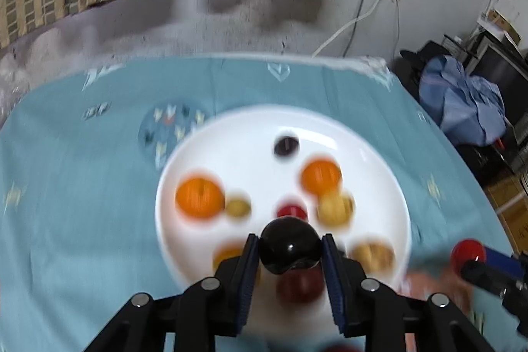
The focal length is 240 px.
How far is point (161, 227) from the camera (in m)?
0.17
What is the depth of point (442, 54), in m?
0.78
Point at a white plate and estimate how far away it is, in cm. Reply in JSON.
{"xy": [234, 147], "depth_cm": 26.3}
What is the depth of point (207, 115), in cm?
28.6
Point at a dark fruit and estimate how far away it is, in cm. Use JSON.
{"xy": [290, 243], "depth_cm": 10.8}
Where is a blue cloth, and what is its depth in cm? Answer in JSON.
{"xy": [92, 257], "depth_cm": 15.9}
